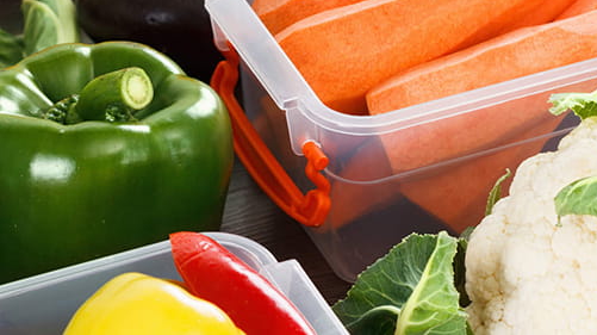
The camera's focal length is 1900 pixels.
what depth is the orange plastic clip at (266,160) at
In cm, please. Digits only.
73.2
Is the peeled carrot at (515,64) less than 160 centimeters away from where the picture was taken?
yep
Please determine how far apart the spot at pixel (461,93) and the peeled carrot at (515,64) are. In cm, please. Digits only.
2.9
